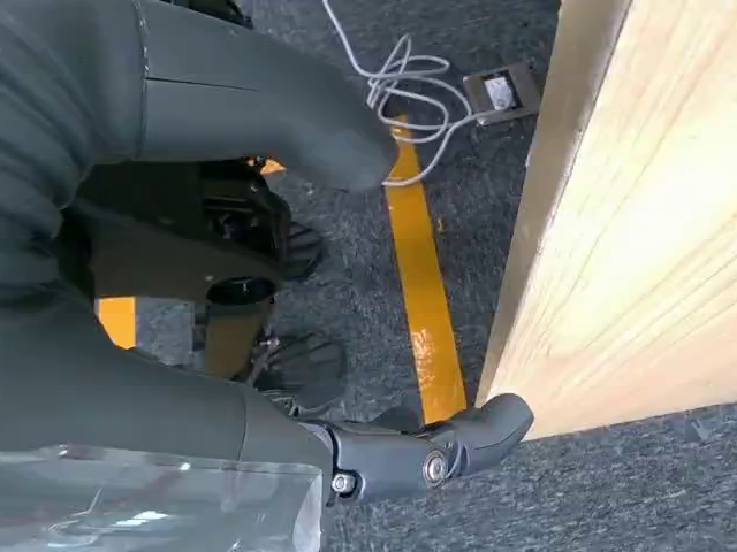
Estimate depth: the spot at (323,269). (Unit: cm) Return JSON. -> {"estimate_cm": 73.7}
The spot at (273,224) is how far from the camera (cm)? Return JSON. -> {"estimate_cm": 34.8}
How much farther away does the spot at (337,55) sit than the spot at (270,373) (cm)? Return JSON. -> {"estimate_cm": 17.5}
Estimate, in the real 3D scene, the distance from the spot at (337,55) to the spot at (270,373). (Unit: cm) Return JSON. -> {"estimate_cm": 53.9}
Next, the distance between the spot at (446,232) and the spot at (456,368). (Unit: cm) Return JSON. -> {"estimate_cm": 19.9}
